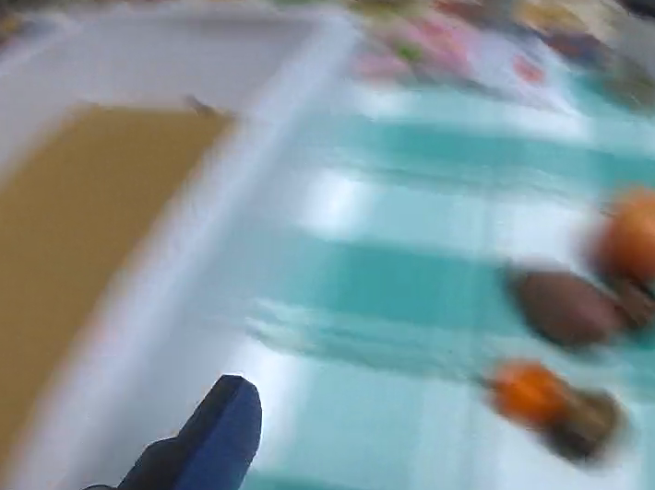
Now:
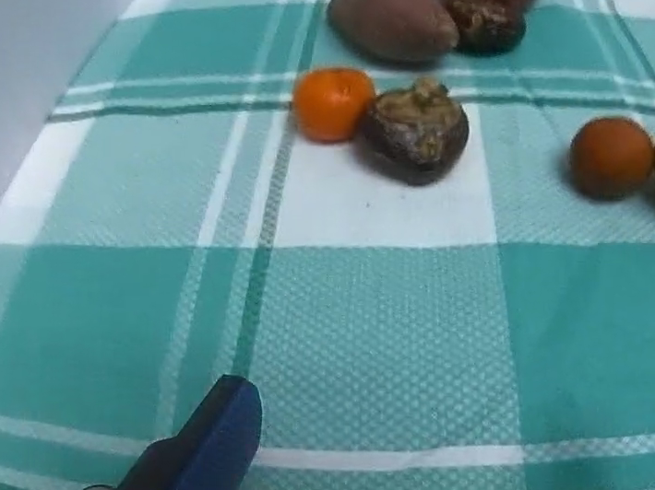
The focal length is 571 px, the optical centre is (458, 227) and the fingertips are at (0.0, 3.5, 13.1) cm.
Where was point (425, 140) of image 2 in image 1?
[599, 442]
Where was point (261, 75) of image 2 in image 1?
[449, 333]
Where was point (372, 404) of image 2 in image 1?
out of view
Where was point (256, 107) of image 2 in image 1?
[454, 375]
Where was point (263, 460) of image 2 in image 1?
out of view
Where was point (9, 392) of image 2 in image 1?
out of view
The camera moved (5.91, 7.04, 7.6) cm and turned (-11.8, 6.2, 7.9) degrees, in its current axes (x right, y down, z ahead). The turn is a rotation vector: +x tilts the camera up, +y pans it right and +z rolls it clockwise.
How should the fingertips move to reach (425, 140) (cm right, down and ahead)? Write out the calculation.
Match in image 1: (599, 442)
Lens distortion: too large to triangulate
Depth ≈ 19.9 cm
Right of the camera = (x − centre x) × depth / focal length = (425 − 458) × 19.9 / 571 = -1.2 cm
Down from the camera = (y − centre y) × depth / focal length = (140 − 227) × 19.9 / 571 = -3.0 cm
Offset = (right, down, depth) − fingertips = (-1.2, -3.0, 19.9) − (0.0, 3.5, 13.1) = (-1.2, -6.5, 6.8) cm
Between the fingers? no
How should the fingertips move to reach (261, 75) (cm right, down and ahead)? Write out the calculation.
Match in image 1: (449, 333)
Lens distortion: too large to triangulate
Depth ≈ 25.1 cm
Right of the camera ≈ -9.3 cm
Down from the camera ≈ -7.1 cm
Offset = (right, down, depth) − fingertips = (-9.3, -7.1, 25.1) − (0.0, 3.5, 13.1) = (-9.3, -10.6, 12.0) cm
Between the fingers? no
